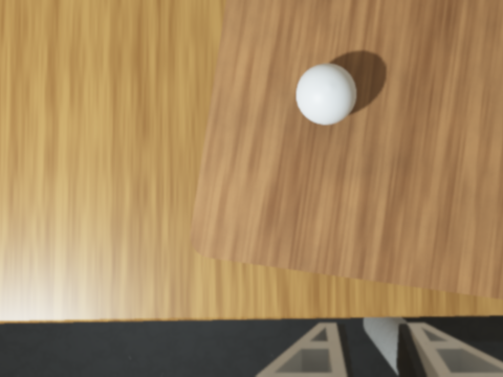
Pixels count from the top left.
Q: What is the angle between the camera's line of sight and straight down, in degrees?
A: 3 deg
